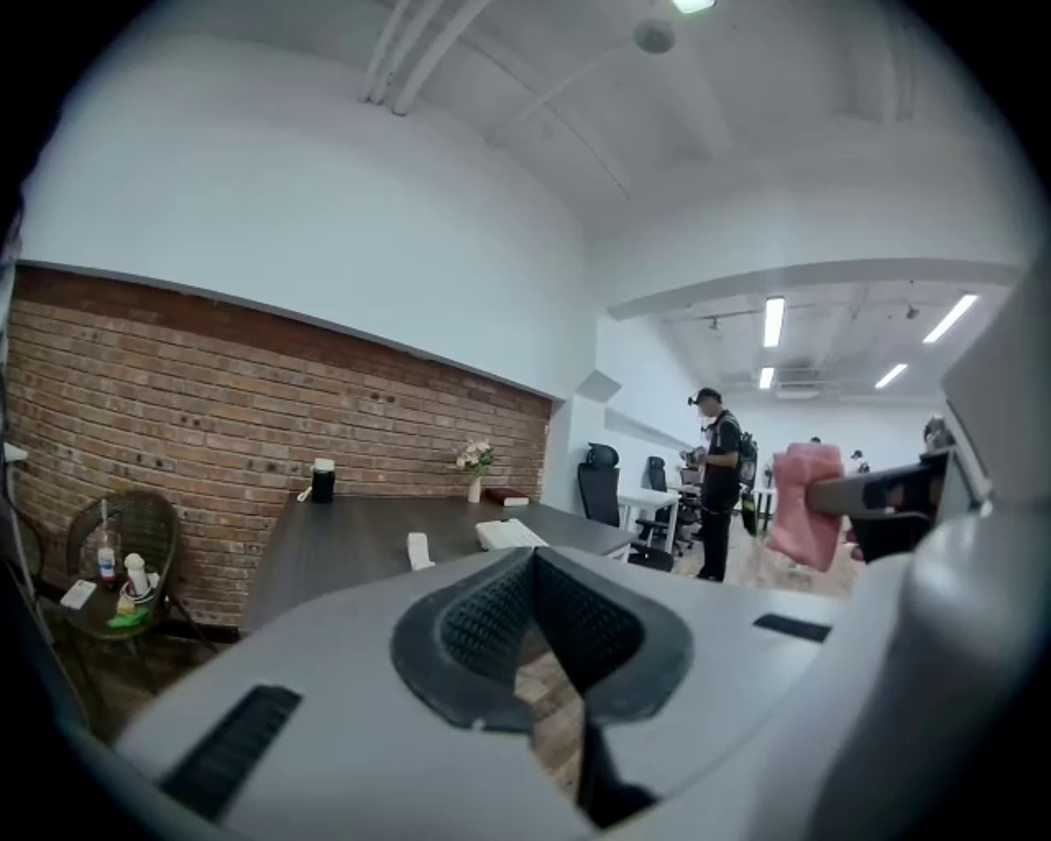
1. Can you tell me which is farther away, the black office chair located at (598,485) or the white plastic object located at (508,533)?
black office chair
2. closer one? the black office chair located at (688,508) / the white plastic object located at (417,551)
white plastic object
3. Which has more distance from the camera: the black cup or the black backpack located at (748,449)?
black backpack
